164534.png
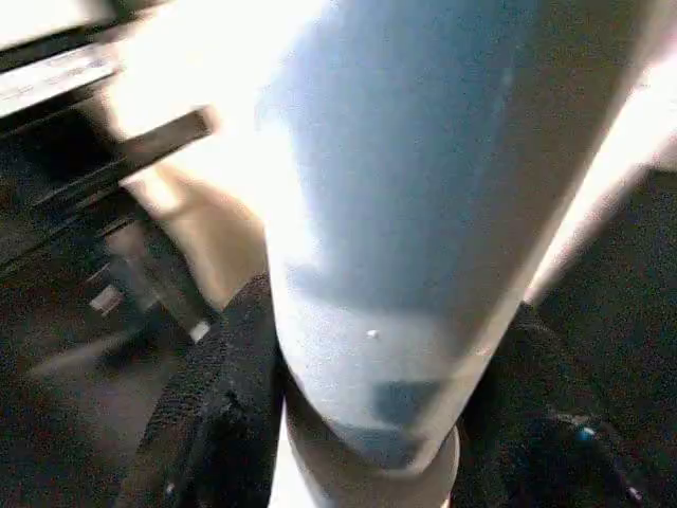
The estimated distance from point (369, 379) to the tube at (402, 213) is 3.1cm.
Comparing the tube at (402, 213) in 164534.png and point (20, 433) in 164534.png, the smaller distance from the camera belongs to the tube at (402, 213) in 164534.png.
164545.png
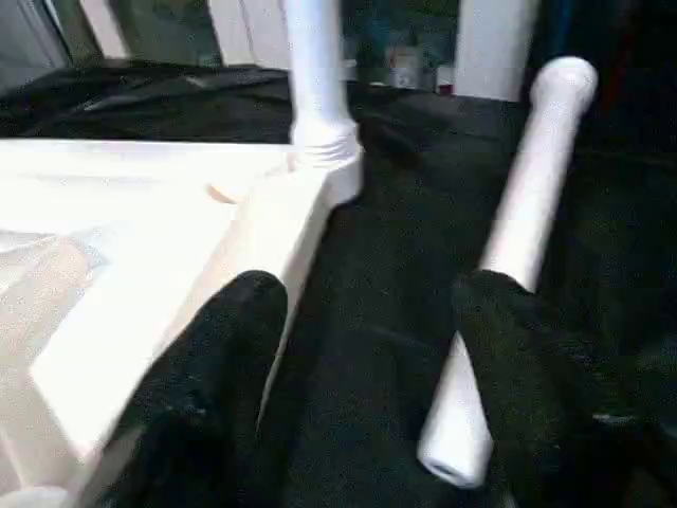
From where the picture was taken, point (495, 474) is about 19.9cm away.
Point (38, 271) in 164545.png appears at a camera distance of 30.6cm.
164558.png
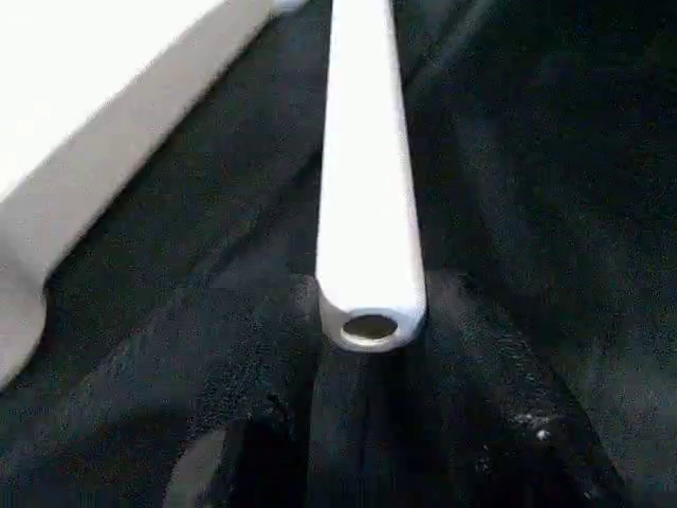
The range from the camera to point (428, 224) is 17.9cm.
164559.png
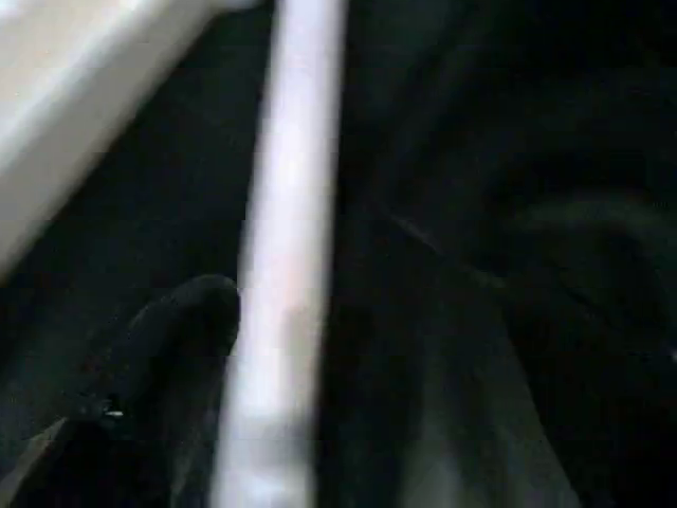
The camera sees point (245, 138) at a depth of 24.1cm.
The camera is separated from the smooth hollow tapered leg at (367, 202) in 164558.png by 11.7cm.
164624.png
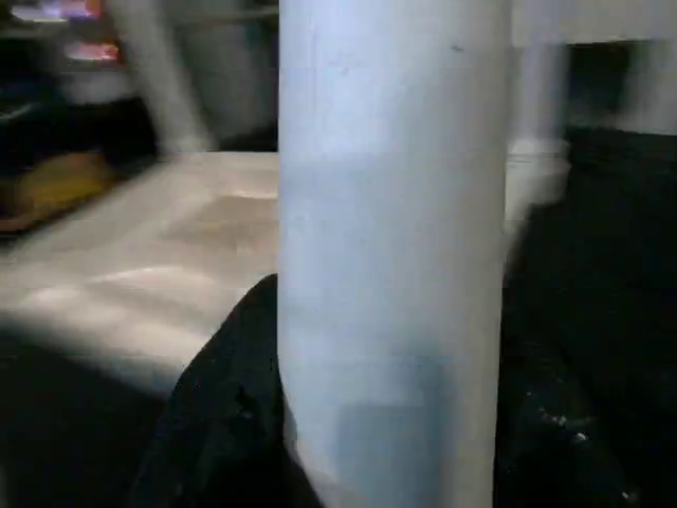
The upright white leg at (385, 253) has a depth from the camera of 6.4cm.
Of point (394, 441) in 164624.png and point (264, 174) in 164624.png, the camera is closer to point (394, 441) in 164624.png.
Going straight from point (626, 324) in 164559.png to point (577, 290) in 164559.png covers 2.7cm.
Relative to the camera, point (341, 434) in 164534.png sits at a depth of 7.9cm.
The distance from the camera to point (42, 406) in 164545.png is 23.2cm.
